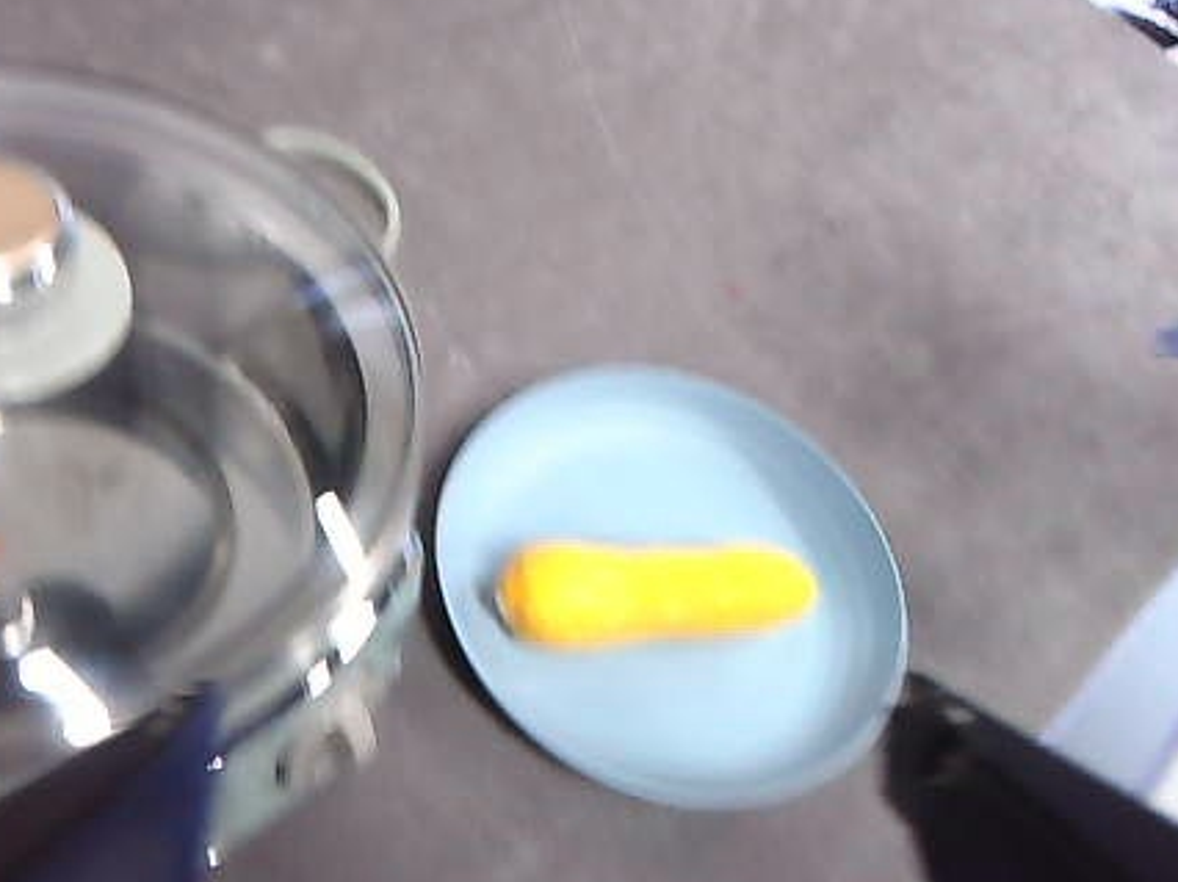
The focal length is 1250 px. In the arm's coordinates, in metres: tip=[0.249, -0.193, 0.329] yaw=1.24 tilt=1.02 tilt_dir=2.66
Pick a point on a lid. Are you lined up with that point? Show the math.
Lid: pixel (34, 374)
Spot straight below the gripper: below the picture
Offset right in the picture: about -0.101 m
Offset up in the picture: about 0.152 m
Picture right, in the arm's axes = (cos(yaw), sin(yaw)) = (cos(1.24), sin(1.24)) = (0.325, 0.946)
Picture up, in the arm's axes = (-sin(yaw), cos(yaw)) = (-0.946, 0.325)
Move = offset right * picture right + offset up * picture up = -0.101 * (0.325, 0.946) + 0.152 * (-0.946, 0.325) = (-0.177, -0.046) m
Target = tip + move = (0.249, -0.193) + (-0.177, -0.046) = (0.072, -0.239) m
Distance to move = sqrt((-0.177)^2 + (-0.046)^2) = 0.183 m
Lined up (within 0.02 m)? 0.183 >= 0.02, so no
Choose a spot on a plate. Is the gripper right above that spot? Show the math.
Plate: pixel (601, 452)
Spot straight below the gripper: below the picture
Offset right in the picture: about 0.093 m
Offset up in the picture: about 0.281 m
Picture right, in the arm's axes = (cos(yaw), sin(yaw)) = (cos(1.24), sin(1.24)) = (0.325, 0.946)
Picture up, in the arm's axes = (-sin(yaw), cos(yaw)) = (-0.946, 0.325)
Move = offset right * picture right + offset up * picture up = 0.093 * (0.325, 0.946) + 0.281 * (-0.946, 0.325) = (-0.236, 0.179) m
Target = tip + move = (0.249, -0.193) + (-0.236, 0.179) = (0.013, -0.014) m
Distance to move = sqrt((-0.236)^2 + 0.179^2) = 0.296 m
Lined up (within 0.02 m)? 0.296 >= 0.02, so no
